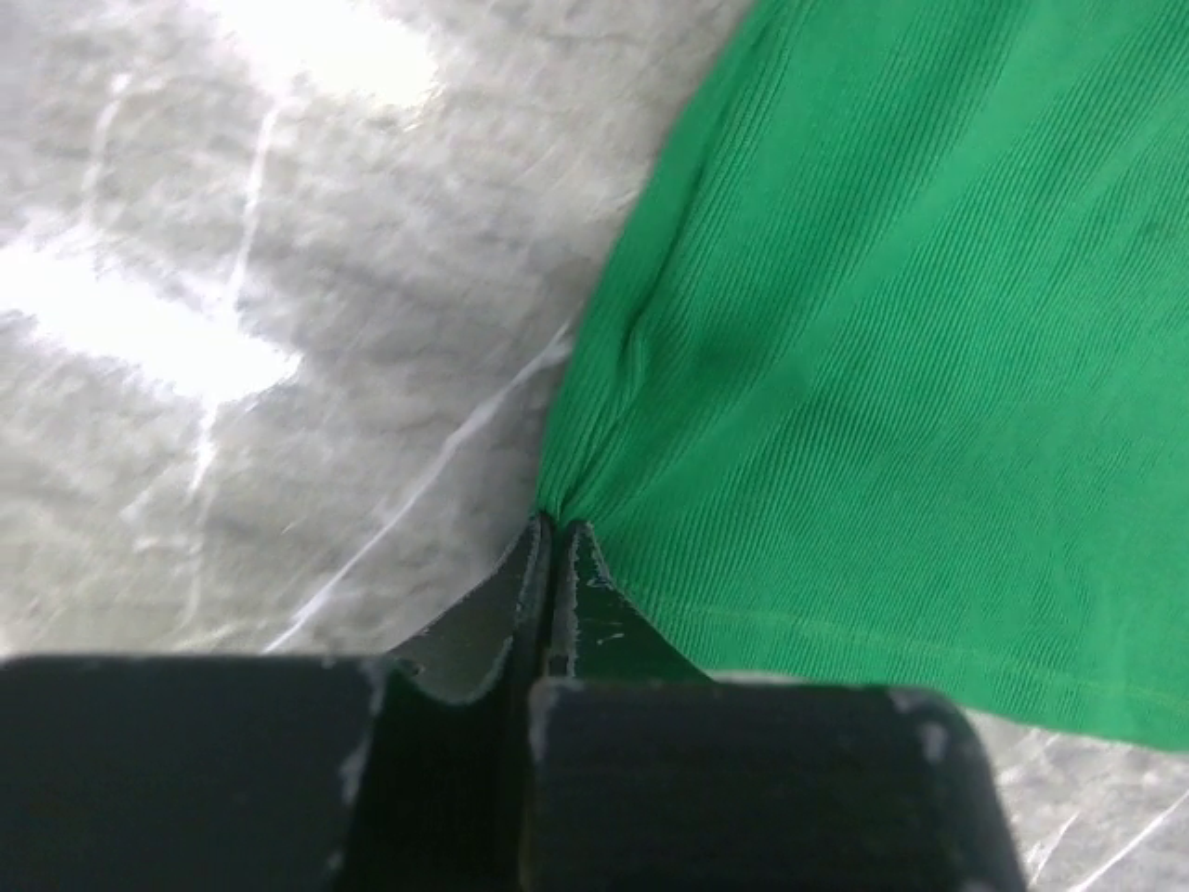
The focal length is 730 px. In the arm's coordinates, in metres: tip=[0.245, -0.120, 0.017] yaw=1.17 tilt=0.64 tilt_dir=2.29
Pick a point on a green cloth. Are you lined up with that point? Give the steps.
Green cloth: at (868, 437)
Spot straight below the gripper: (554, 524)
Offset right in the picture ~ 0.074 m
Offset up in the picture ~ 0.015 m
Picture right, in the arm's axes = (cos(yaw), sin(yaw)) = (cos(1.17), sin(1.17)) = (0.390, 0.921)
Picture up, in the arm's axes = (-sin(yaw), cos(yaw)) = (-0.921, 0.390)
Move = offset right * picture right + offset up * picture up = 0.074 * (0.390, 0.921) + 0.015 * (-0.921, 0.390) = (0.015, 0.074) m
Target = tip + move = (0.245, -0.120) + (0.015, 0.074) = (0.260, -0.046) m
Distance to move = sqrt(0.015**2 + 0.074**2) = 0.076 m
Lined up (within 0.02 m)? 0.076 >= 0.02, so no
